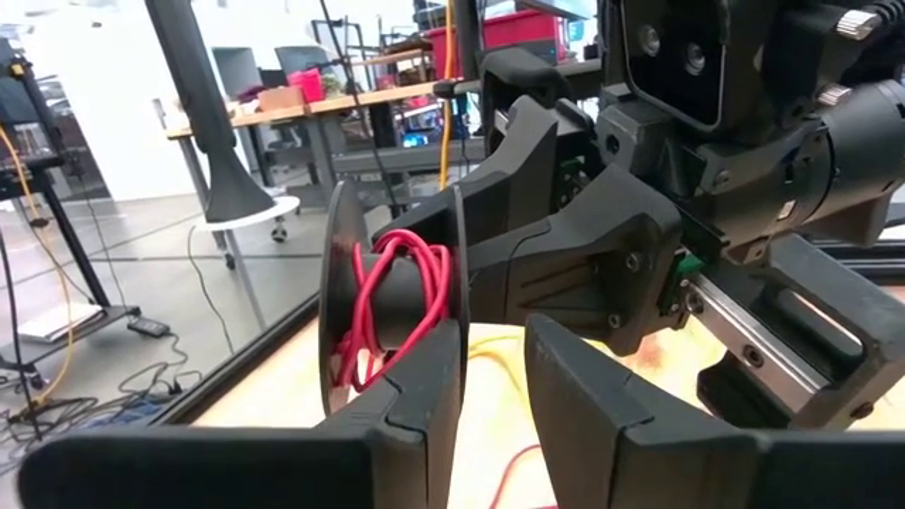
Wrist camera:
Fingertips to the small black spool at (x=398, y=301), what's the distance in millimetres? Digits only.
37
